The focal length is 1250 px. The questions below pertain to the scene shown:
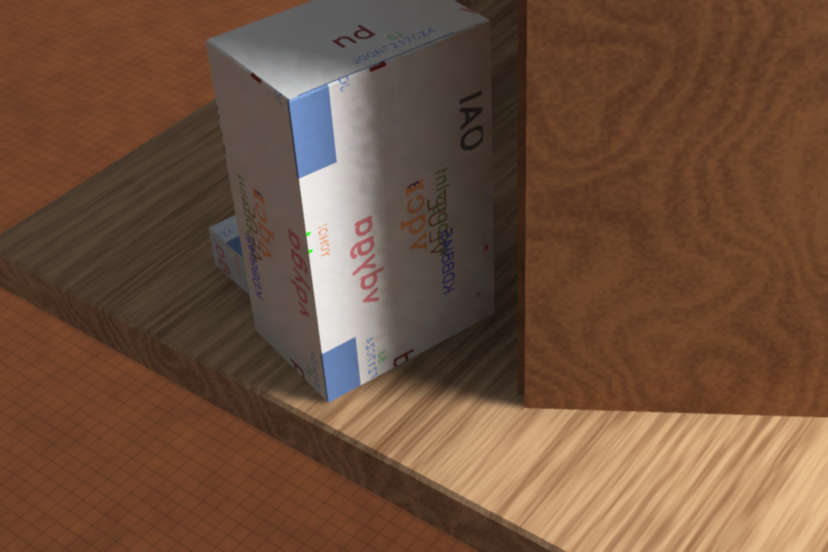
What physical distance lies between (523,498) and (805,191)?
16.9cm

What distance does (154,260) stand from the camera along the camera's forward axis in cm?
66.6

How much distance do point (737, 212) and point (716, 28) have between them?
0.081m

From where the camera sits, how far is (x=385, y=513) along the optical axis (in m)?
1.709

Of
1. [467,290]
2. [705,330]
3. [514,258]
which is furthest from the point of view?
[514,258]

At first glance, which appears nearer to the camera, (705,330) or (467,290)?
(705,330)

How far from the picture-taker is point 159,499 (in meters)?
1.750

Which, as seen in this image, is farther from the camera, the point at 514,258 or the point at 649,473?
the point at 514,258

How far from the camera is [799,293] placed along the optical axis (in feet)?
1.675

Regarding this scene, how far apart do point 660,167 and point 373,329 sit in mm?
158

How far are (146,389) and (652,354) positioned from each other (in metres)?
1.485

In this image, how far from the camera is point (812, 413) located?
552 millimetres

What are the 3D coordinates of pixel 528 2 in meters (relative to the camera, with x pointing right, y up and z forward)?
(0.040, 0.096, 0.440)

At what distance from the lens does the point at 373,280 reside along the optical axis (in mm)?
552

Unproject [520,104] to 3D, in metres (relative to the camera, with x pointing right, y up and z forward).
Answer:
(0.041, 0.065, 0.476)

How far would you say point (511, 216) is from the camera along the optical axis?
0.681 meters

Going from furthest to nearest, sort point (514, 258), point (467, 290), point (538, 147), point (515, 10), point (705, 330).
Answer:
1. point (515, 10)
2. point (514, 258)
3. point (467, 290)
4. point (705, 330)
5. point (538, 147)

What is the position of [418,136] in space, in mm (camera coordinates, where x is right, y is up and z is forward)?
(2, 58, 525)

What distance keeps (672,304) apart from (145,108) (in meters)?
2.191

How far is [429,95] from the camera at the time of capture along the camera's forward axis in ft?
1.698

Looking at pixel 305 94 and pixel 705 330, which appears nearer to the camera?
pixel 305 94

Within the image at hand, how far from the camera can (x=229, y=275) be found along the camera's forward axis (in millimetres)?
649

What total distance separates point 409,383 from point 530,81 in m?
0.178
